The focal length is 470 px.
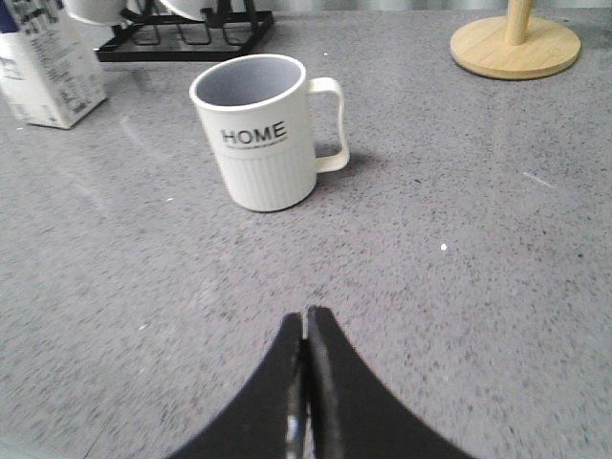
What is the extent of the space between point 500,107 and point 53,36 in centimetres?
44.4

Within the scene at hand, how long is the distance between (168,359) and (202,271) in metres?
0.068

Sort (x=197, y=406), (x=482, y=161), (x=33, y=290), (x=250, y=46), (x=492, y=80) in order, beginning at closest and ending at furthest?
(x=197, y=406), (x=33, y=290), (x=482, y=161), (x=492, y=80), (x=250, y=46)

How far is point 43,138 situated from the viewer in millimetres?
516

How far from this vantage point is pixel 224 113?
287 millimetres

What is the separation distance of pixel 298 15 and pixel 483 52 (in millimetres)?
297

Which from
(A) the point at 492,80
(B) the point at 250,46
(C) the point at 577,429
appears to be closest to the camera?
(C) the point at 577,429

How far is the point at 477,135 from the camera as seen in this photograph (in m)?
0.391

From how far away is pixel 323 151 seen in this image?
1.330 ft

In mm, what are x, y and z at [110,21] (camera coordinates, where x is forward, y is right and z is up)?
(595, -251, 249)

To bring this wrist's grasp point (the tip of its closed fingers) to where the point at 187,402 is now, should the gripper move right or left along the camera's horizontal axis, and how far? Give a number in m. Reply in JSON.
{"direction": "left", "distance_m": 0.066}

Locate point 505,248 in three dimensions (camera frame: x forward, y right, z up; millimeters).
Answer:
(298, 124, -18)

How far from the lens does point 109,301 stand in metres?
0.316

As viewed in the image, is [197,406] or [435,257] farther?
[435,257]

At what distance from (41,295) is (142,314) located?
0.084 meters

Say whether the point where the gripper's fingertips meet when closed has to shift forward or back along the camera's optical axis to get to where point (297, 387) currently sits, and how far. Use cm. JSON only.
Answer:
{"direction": "back", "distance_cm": 3.6}

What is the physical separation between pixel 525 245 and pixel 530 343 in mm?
72

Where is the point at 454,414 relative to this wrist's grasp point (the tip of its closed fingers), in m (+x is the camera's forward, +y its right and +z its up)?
(0.109, 0.069, -0.062)

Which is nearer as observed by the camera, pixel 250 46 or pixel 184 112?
pixel 184 112

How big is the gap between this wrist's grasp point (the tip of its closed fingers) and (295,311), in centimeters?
16.9

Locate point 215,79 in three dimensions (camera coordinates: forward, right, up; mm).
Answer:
(335, -67, 100)

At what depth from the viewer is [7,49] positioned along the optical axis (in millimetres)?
474

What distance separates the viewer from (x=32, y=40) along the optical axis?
0.462 m

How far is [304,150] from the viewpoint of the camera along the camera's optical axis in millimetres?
331

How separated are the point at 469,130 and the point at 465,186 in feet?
0.248

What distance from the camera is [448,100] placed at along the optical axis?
43.8cm

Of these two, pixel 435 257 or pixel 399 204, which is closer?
pixel 435 257
